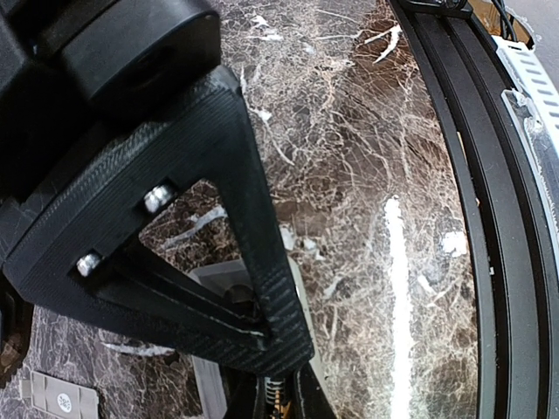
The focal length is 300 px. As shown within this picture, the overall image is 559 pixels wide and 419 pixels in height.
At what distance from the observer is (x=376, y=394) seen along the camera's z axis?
10.5cm

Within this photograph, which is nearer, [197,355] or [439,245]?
[197,355]

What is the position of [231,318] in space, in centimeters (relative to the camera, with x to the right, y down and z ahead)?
(-1.1, 3.1, 8.2)

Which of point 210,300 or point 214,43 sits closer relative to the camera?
point 214,43

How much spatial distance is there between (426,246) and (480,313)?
0.043 m

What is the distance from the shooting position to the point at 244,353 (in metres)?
0.073

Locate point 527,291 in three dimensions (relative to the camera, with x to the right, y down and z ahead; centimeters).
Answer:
(12.8, 4.1, 10.8)

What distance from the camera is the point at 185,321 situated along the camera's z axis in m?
0.067

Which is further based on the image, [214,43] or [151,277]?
[151,277]

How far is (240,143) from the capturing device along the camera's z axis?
52 millimetres

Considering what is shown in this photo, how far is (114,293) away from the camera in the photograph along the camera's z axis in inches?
2.35

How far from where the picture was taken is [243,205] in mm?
57

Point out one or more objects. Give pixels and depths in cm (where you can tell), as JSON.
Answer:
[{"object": "orange-tinted battery", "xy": [279, 411]}, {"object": "small grey ribbed plate", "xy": [57, 397], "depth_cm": 11.4}]

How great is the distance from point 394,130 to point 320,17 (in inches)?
4.76

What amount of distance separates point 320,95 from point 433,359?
151 mm

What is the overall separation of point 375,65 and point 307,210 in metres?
0.112

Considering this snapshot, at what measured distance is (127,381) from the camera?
11.8cm

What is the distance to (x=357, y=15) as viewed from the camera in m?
0.196
